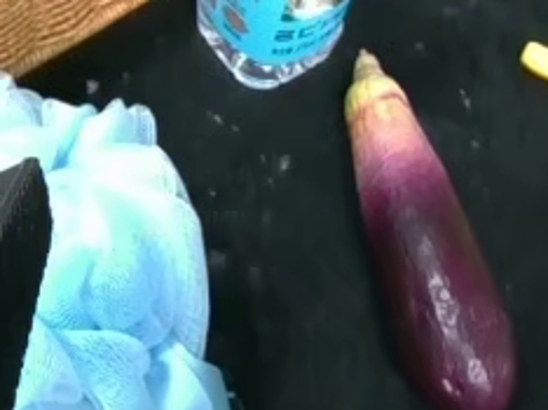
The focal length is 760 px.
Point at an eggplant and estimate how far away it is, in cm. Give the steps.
Location: (455, 338)
Edges: (374, 254), (469, 222)
Size in the image = √((469 − 374)² + (254 − 222)²) = 100 px
Physical size ≈ 4.0 cm
Distance from the camera = focal length × physical size ÷ size in the image = 760 × 4.0 ÷ 100 = 30.4 cm
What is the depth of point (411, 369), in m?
0.291
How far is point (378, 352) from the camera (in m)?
0.304
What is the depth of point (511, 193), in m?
0.348
